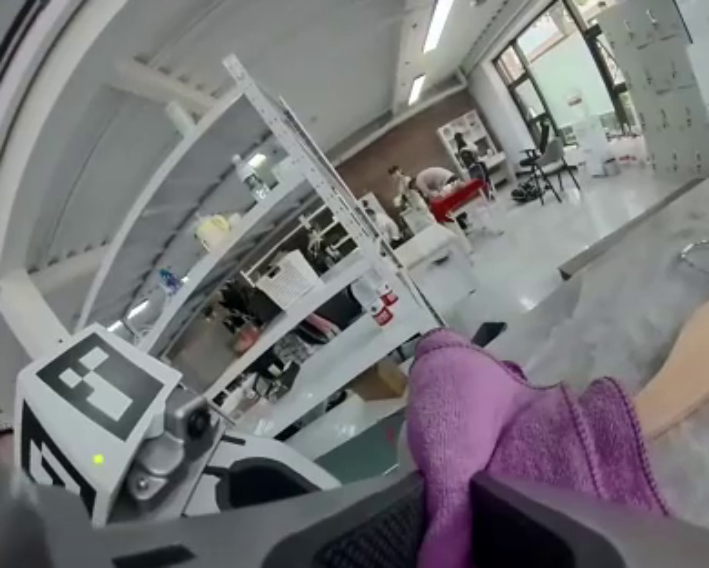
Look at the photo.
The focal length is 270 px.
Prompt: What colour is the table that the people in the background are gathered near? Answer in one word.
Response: Red

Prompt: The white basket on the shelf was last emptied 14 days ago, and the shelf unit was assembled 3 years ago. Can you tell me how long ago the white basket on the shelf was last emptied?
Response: The white basket was last emptied 14 days ago.

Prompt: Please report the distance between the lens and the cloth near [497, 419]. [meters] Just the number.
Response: 0.09

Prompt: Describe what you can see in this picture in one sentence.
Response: My gripper is holding a purple cloth over a marble-patterned surface in a bright room, with white shelves on the left and people around a red table in the background.

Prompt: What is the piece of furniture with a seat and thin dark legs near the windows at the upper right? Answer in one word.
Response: Chair

